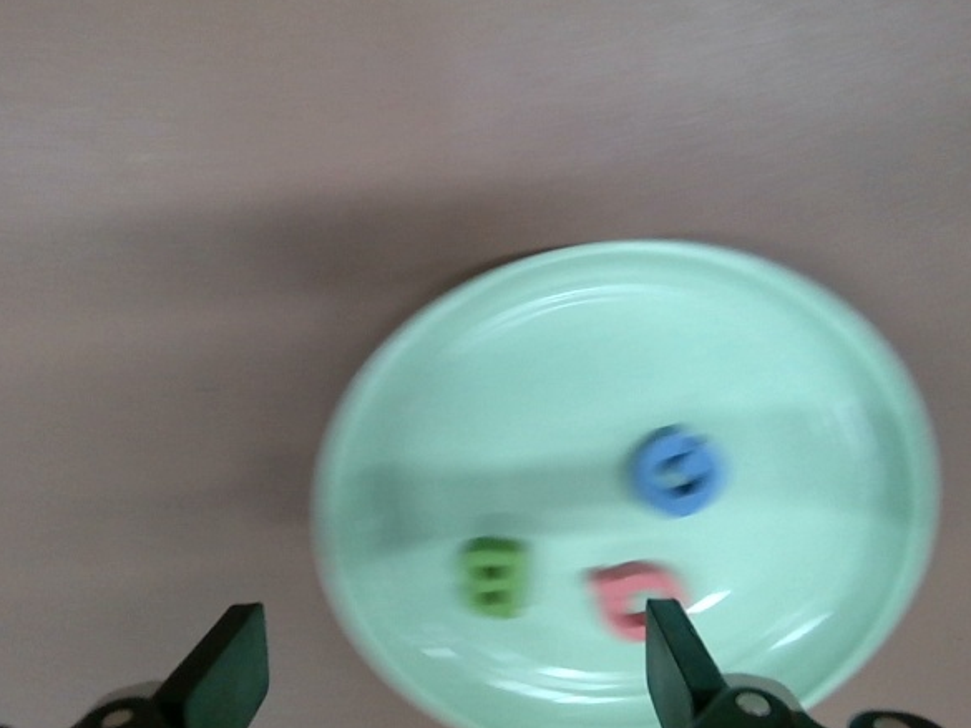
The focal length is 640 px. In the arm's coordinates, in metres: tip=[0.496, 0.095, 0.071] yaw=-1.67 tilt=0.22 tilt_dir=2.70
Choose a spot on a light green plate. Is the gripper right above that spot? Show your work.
Light green plate: at (497, 420)
Spot straight below the gripper: (481, 480)
Error right in the picture ≈ 0.007 m
Error up in the picture ≈ 0.024 m
Picture right, in the arm's axes = (cos(yaw), sin(yaw)) = (cos(-1.67), sin(-1.67)) = (-0.099, -0.995)
Picture up, in the arm's axes = (-sin(yaw), cos(yaw)) = (0.995, -0.099)
Move = error right × picture right + error up × picture up = 0.007 × (-0.099, -0.995) + 0.024 × (0.995, -0.099) = (0.023, -0.009) m
New position = tip + move = (0.496, 0.095) + (0.023, -0.009) = (0.519, 0.086) m
Distance to move = √(0.023² + (-0.009)²) = 0.025 m
Lined up (within 0.02 m)? 0.025 ≥ 0.02, so no
